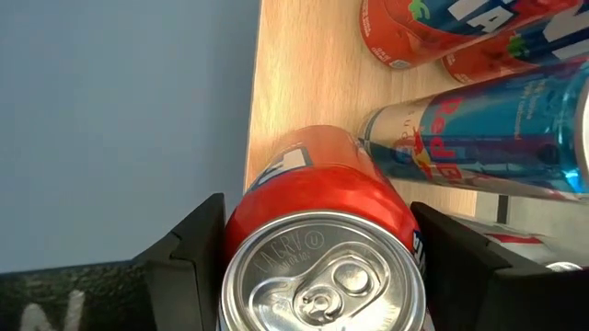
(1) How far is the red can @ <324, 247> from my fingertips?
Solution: about 4.8 cm
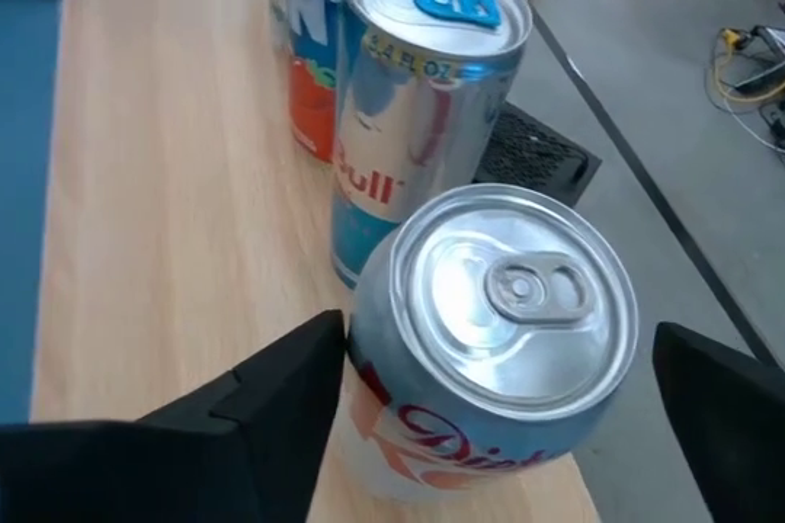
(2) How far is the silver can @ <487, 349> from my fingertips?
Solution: about 2.5 cm
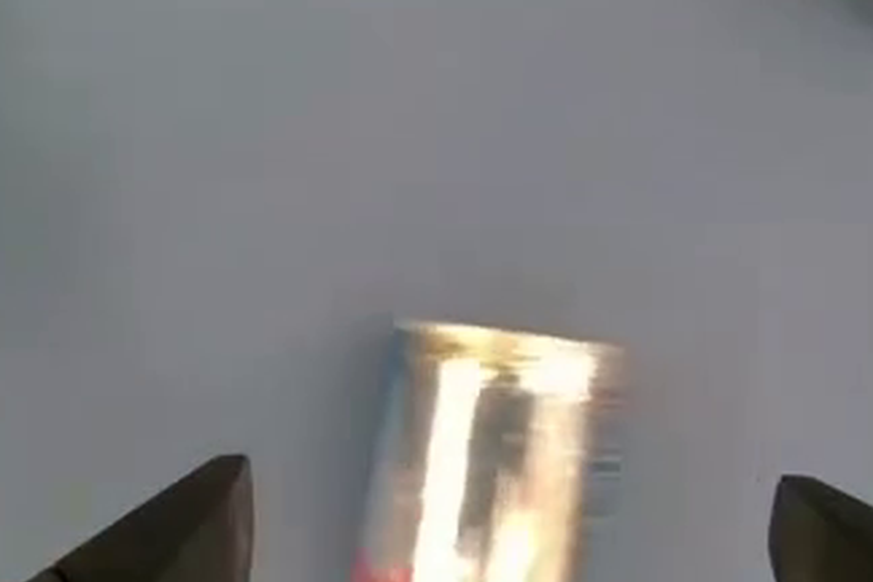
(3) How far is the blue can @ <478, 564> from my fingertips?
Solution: about 5.4 cm
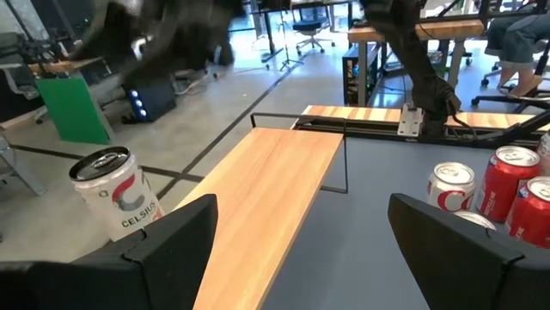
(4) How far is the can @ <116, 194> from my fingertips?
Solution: about 22.1 cm
